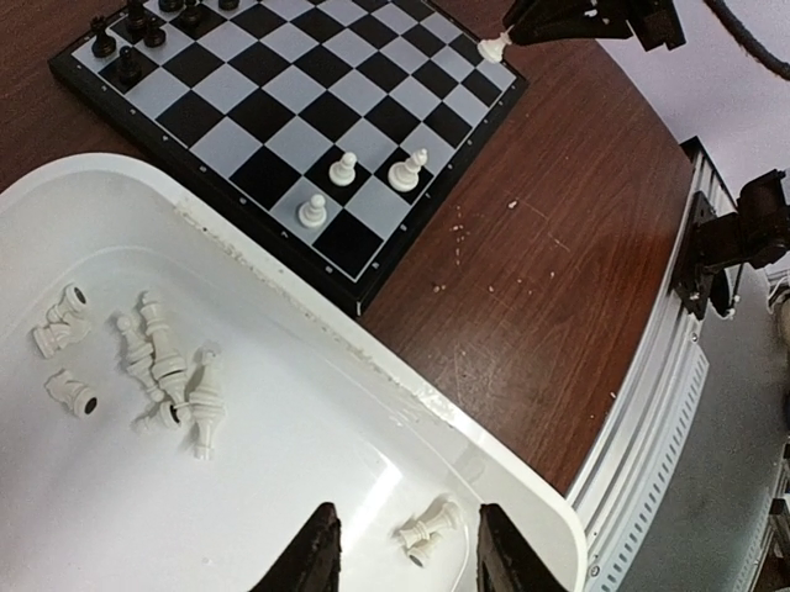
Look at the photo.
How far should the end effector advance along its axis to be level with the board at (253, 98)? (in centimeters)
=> 20 centimeters
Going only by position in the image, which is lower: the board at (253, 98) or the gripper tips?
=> the gripper tips
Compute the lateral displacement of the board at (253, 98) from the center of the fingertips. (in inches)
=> left 4 inches
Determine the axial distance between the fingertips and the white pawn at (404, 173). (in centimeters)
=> 20 centimeters
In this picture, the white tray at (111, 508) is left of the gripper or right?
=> left
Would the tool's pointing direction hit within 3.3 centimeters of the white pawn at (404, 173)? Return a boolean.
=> false
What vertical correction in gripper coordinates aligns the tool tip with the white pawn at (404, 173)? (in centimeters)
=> up 6 centimeters
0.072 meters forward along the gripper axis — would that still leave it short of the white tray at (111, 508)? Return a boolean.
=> false
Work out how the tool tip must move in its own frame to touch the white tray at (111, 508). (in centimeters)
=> left 16 centimeters / down 8 centimeters / forward 4 centimeters
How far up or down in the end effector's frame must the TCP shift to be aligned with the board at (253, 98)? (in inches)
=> up 4 inches
